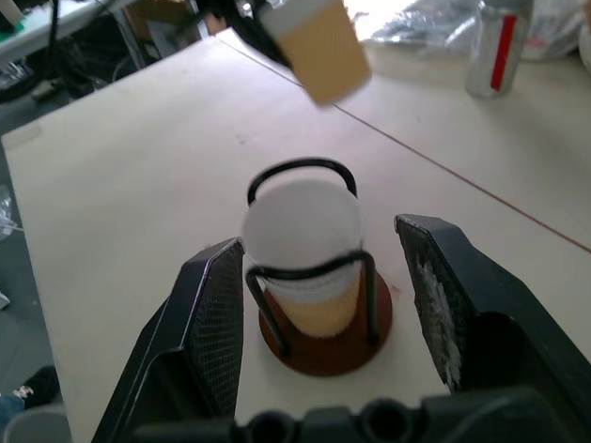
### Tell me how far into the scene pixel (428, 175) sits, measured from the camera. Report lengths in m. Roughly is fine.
0.36 m

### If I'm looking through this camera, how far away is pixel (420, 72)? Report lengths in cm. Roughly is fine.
48 cm

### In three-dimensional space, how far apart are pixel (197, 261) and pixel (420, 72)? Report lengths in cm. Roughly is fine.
48 cm

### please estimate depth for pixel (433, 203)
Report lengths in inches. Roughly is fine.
13 in

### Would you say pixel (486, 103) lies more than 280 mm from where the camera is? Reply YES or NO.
YES

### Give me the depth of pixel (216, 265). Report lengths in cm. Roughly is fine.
8 cm

